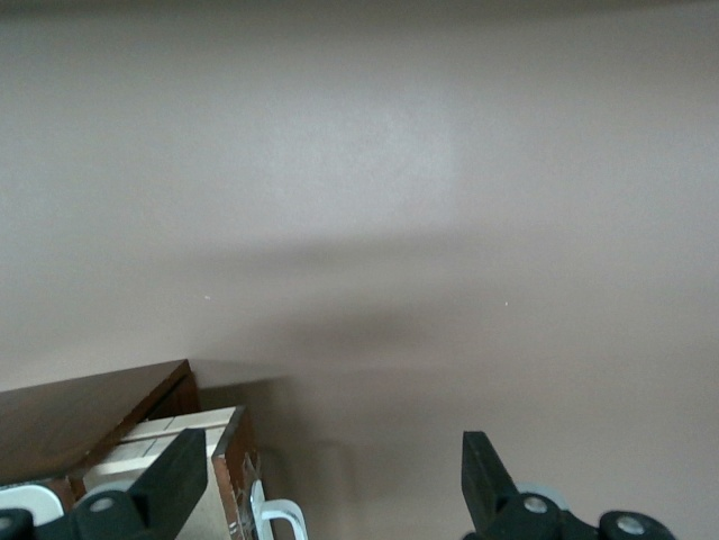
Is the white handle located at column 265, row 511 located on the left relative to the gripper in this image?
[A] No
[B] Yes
[B] Yes
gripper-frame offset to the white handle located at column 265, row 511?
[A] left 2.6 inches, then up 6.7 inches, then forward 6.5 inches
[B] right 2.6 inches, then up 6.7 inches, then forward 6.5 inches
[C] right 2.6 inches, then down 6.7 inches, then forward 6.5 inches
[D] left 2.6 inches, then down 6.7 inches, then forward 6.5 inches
[D] left 2.6 inches, then down 6.7 inches, then forward 6.5 inches
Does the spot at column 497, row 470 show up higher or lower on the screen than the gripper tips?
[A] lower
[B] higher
[A] lower
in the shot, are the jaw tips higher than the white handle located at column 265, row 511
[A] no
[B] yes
[B] yes
